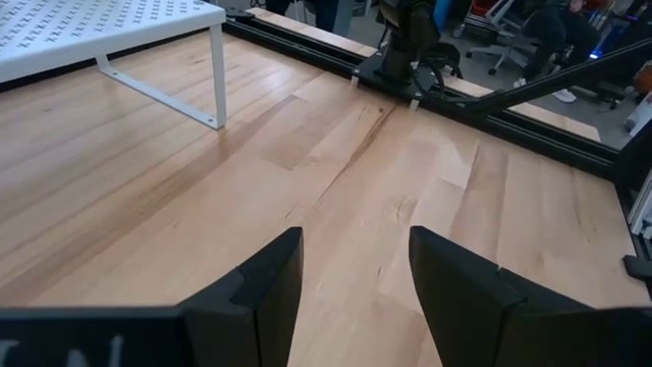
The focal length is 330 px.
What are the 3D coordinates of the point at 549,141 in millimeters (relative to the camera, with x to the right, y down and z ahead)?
(350, -73, 518)

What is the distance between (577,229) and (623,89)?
13.668ft

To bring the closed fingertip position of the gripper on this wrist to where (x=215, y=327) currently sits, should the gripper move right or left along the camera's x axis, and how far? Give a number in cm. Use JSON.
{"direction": "left", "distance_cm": 2.5}

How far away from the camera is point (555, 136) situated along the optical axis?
1.752 ft

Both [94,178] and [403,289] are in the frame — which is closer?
[403,289]

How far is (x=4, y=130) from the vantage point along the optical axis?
34.8 cm

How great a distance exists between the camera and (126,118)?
1.315ft

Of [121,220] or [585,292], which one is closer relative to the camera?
[121,220]

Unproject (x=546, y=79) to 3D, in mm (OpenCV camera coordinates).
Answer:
(306, -152, 458)

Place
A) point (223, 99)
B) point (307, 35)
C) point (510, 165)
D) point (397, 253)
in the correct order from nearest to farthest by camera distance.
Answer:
point (397, 253) → point (223, 99) → point (510, 165) → point (307, 35)

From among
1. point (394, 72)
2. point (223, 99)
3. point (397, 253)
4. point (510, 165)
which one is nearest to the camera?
point (397, 253)

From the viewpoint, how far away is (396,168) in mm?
419

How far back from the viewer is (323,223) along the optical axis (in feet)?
1.079

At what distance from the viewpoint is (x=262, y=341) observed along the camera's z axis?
0.207 feet

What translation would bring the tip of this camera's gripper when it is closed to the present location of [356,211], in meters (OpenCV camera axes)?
(0.019, 0.007, 0.240)

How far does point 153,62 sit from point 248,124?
220mm

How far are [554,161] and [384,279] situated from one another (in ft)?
1.280

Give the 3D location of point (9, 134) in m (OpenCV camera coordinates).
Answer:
(-0.339, -0.056, 0.347)

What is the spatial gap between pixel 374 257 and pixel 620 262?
0.289 metres

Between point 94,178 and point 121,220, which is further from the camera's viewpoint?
point 94,178

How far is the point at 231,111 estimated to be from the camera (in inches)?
17.69

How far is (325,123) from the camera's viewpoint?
0.469 metres

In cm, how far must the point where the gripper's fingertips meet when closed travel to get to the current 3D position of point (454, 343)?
4.2

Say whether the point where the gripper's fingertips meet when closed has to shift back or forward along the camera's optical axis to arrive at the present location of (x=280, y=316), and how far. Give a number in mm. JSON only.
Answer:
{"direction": "back", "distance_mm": 33}

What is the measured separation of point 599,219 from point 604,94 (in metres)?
3.871

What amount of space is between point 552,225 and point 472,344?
40.0 cm

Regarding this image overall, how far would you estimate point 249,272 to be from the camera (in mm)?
73
